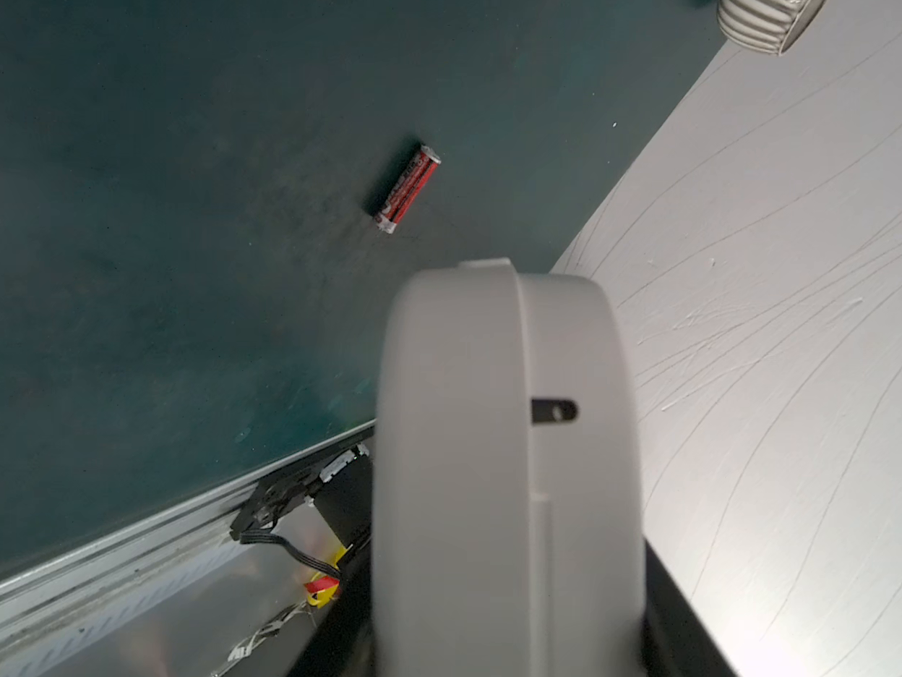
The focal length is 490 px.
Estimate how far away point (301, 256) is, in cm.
23.5
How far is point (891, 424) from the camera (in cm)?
56.7
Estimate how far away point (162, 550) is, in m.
0.336
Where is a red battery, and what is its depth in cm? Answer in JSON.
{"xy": [423, 161], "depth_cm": 25.5}
